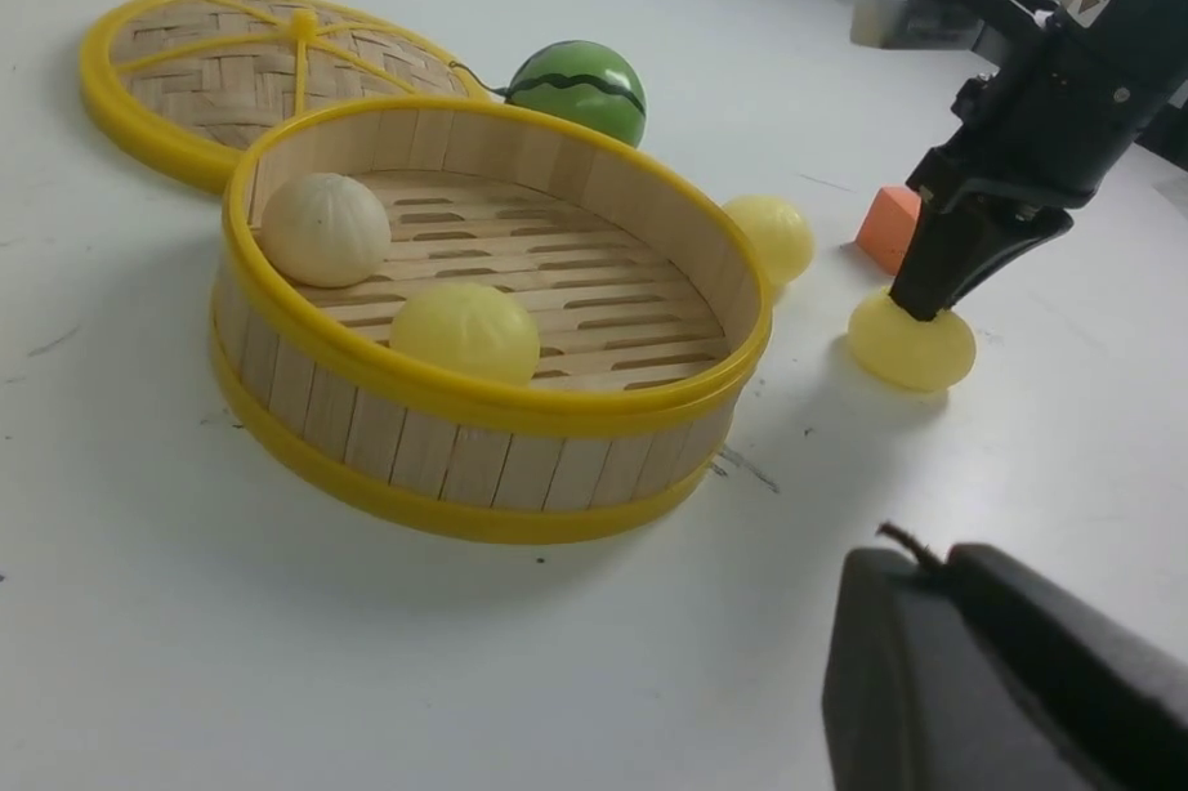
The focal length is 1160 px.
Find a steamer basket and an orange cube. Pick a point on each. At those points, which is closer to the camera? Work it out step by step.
Steamer basket: pixel (540, 213), depth: about 53.5 cm
Orange cube: pixel (889, 222), depth: about 62.0 cm
Compare the depths: 53.5 < 62.0
Answer: steamer basket
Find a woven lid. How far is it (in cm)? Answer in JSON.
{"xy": [208, 61], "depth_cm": 57.8}
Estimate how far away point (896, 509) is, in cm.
46.8
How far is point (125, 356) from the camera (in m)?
0.444
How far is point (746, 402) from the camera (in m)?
0.505
